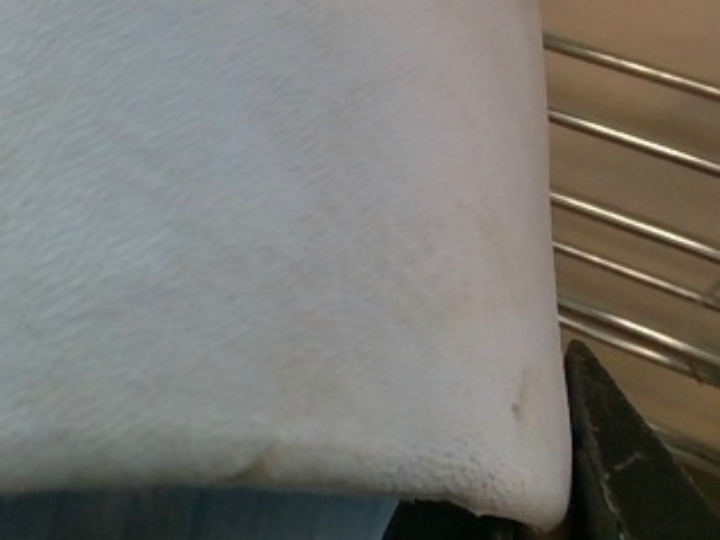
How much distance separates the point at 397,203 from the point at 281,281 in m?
0.011

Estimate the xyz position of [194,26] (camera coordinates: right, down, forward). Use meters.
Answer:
(-0.012, -0.018, 0.067)

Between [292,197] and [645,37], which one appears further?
[645,37]

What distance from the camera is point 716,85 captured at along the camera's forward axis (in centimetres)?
47.3

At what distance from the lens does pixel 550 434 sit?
7.4cm

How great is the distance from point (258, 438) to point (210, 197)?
0.054 ft

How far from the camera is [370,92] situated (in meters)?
0.071

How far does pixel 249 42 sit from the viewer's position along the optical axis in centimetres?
6.8

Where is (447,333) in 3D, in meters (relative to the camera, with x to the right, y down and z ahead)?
(0.007, 0.005, 0.069)

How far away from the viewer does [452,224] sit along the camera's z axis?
0.235 feet

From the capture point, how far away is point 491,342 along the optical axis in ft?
0.235

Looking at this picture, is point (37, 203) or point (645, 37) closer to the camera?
point (37, 203)

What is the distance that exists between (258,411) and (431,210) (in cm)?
2.0

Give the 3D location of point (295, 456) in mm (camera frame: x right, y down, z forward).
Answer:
(-4, 12, 63)

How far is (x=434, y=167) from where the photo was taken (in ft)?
0.236

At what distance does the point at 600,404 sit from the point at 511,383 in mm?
11

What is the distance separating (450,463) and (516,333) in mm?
13

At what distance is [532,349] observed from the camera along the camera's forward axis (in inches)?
2.98

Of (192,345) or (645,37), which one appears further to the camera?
(645,37)

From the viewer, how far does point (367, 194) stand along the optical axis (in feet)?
0.223
